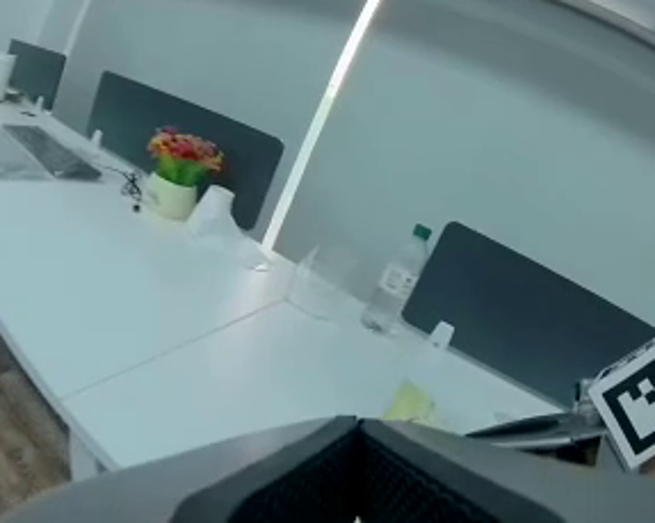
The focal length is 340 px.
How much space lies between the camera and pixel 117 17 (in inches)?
55.79

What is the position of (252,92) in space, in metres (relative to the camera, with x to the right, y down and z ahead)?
(-0.273, -0.596, 1.140)

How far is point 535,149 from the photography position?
0.821 metres

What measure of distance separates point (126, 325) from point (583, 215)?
103.1 cm

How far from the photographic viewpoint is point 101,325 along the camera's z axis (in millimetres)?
354

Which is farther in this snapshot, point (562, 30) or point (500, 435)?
point (562, 30)

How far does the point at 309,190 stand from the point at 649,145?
1022 mm

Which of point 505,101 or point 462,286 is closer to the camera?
point 462,286

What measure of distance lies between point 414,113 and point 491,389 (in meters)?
0.770

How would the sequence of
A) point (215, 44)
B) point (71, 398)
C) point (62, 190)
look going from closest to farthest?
1. point (71, 398)
2. point (62, 190)
3. point (215, 44)

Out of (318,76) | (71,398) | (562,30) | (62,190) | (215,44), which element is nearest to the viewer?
(71,398)

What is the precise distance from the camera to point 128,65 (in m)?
1.386

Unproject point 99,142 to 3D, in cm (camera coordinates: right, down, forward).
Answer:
(-76.3, -38.8, 101.2)

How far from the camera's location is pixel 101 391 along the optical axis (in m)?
0.279

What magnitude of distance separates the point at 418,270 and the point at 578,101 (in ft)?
2.321

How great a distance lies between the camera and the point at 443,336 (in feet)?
2.209

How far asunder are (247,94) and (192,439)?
45.70 inches

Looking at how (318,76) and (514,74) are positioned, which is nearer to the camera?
(514,74)

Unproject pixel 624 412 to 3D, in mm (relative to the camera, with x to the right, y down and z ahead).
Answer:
(200, 105, 177)

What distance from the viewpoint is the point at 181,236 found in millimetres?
682

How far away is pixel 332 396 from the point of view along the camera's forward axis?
419 mm

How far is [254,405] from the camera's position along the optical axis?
13.83 inches

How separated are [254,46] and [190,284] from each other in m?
1.008
